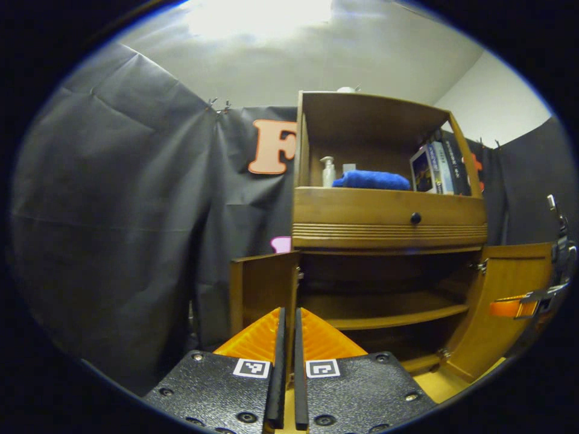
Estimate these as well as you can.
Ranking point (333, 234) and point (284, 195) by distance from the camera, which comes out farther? point (284, 195)
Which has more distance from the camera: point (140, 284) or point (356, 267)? point (356, 267)
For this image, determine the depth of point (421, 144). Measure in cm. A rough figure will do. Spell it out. sixty-seven centimetres
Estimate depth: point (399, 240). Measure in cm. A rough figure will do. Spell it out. thirty-seven centimetres
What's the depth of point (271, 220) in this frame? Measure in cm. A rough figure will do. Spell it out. eighty centimetres
